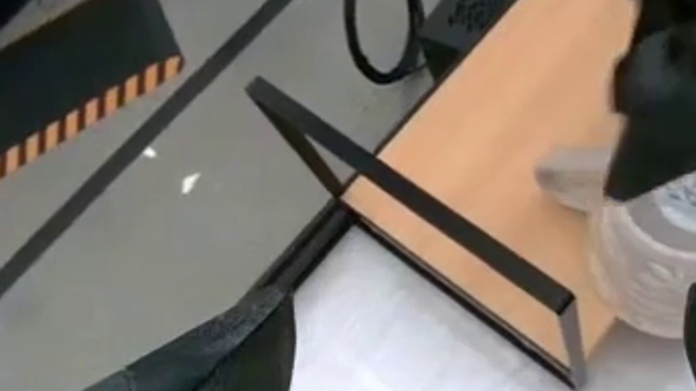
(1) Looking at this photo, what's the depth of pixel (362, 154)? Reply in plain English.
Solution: In this image, the depth of pixel (362, 154) is roughly 31.0 cm.
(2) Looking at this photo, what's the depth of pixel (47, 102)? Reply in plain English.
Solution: In this image, the depth of pixel (47, 102) is roughly 201.8 cm.
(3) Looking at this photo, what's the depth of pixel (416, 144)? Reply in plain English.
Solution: In this image, the depth of pixel (416, 144) is roughly 45.9 cm.
